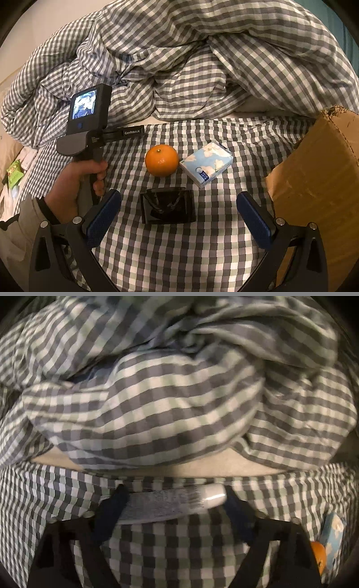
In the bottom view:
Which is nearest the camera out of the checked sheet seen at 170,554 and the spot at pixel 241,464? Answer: the checked sheet seen at 170,554
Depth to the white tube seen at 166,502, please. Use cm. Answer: approximately 9.5 cm
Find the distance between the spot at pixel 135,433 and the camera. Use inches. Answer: approximately 4.2 in
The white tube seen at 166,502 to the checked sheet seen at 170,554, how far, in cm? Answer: approximately 4.3 cm
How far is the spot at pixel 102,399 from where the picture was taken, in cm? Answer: approximately 10.1 cm
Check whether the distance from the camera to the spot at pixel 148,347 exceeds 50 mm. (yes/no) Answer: yes
